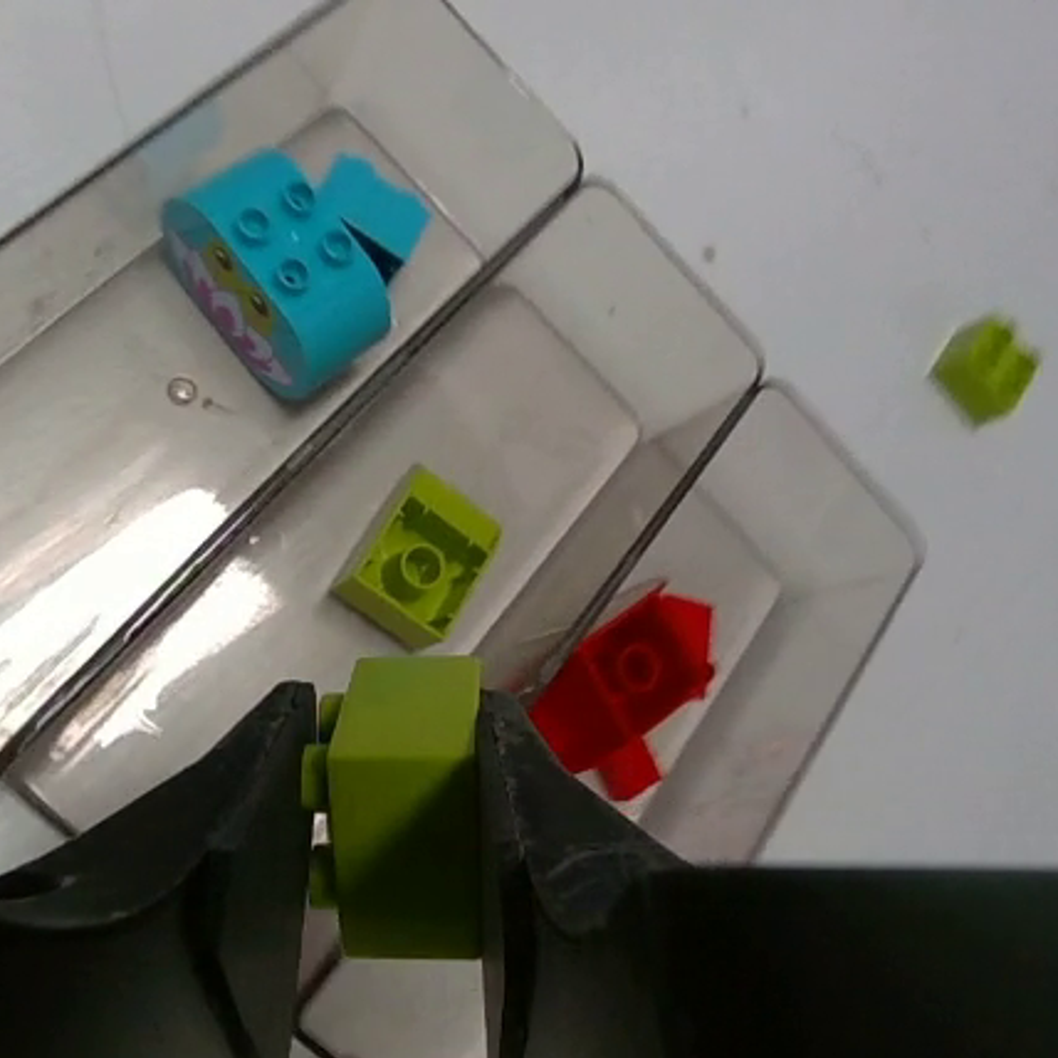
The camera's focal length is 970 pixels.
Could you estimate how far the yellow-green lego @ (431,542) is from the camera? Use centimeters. 28.6 cm
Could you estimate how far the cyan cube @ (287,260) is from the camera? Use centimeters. 25.2 cm
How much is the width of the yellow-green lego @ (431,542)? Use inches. 1.4 in
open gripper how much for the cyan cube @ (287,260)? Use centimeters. 6.3 cm
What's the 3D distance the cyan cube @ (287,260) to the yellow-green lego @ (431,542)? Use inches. 3.4 in
